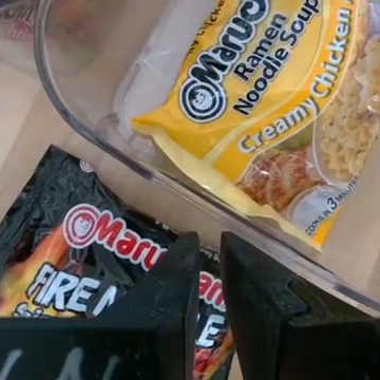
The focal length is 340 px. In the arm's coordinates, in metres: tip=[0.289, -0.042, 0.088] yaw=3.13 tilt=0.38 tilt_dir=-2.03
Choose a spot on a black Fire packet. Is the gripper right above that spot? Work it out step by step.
Black Fire packet: pixel (69, 268)
Where the gripper would land: (171, 224)
Error right in the picture ≈ -0.056 m
Error up in the picture ≈ -0.019 m
Picture right, in the arm's axes = (cos(yaw), sin(yaw)) = (cos(3.13), sin(3.13)) = (-1.000, 0.012)
Picture up, in the arm's axes = (-sin(yaw), cos(yaw)) = (-0.012, -1.000)
Move = error right * picture right + error up * picture up = -0.056 * (-1.000, 0.012) + (-0.019) * (-0.012, -1.000) = (0.056, 0.018) m
New position = tip + move = (0.289, -0.042) + (0.056, 0.018) = (0.345, -0.024) m
Distance to move = sqrt(0.056^2 + 0.018^2) = 0.059 m
Lined up (within 0.02 m)? 0.059 >= 0.02, so no
